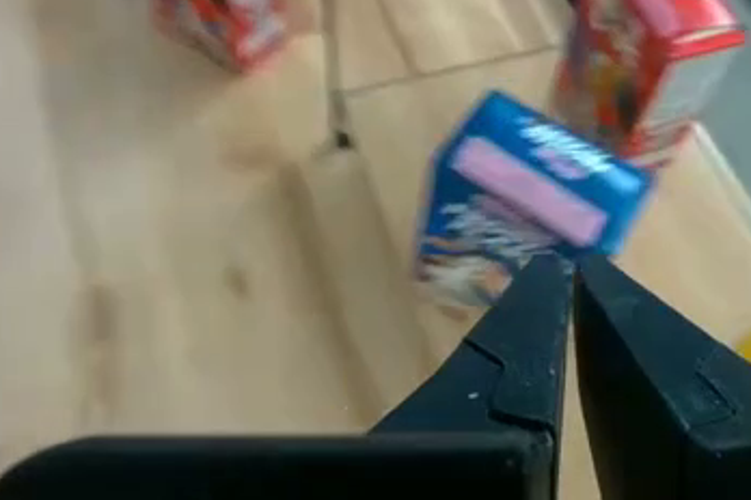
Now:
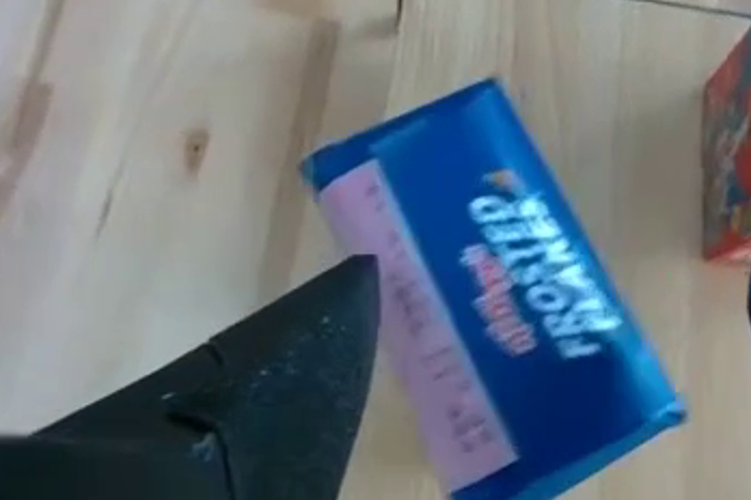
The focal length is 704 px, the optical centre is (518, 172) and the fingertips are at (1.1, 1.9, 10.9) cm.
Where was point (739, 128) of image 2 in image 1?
[588, 93]
